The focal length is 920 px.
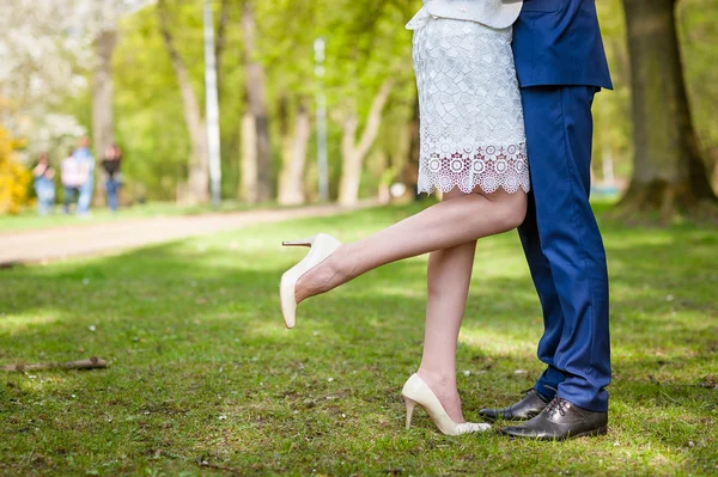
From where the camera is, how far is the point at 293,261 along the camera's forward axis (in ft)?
35.2

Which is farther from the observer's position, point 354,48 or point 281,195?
point 281,195

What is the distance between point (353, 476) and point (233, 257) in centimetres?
899

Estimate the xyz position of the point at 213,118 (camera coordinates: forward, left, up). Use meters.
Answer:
(32.84, 5.18, 4.27)

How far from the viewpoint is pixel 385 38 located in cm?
2367

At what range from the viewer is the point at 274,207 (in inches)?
1069

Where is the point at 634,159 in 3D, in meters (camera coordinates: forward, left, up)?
(15.30, -4.58, 1.31)

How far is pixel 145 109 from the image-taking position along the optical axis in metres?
47.4

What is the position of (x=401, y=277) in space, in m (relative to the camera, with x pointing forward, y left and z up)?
(9.07, -0.42, -0.39)

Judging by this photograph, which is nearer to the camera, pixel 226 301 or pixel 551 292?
pixel 551 292

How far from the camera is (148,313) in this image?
247 inches

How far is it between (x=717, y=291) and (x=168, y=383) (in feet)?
16.3

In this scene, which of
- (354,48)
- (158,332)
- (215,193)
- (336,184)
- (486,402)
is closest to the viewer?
(486,402)

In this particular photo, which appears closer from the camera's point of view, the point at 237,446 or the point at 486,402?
the point at 237,446

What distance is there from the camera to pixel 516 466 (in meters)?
2.74

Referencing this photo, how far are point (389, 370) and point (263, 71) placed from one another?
122ft

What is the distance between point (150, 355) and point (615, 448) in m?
2.54

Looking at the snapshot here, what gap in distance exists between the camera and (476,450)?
2.92m

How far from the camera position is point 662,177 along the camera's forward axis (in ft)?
48.8

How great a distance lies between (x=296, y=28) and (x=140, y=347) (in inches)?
729

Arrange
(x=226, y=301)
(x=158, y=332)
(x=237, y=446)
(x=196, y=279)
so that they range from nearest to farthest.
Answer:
(x=237, y=446) → (x=158, y=332) → (x=226, y=301) → (x=196, y=279)

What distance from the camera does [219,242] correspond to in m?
14.0

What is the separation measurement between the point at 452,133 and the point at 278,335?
8.49 feet
